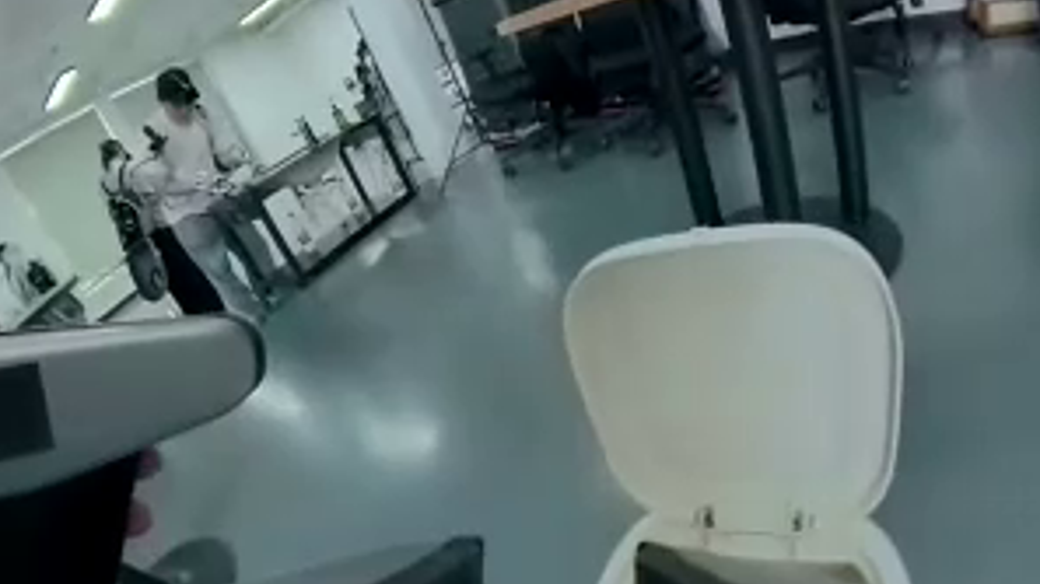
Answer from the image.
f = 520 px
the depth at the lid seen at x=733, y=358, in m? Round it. 0.29
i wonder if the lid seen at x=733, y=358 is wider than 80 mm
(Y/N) Y
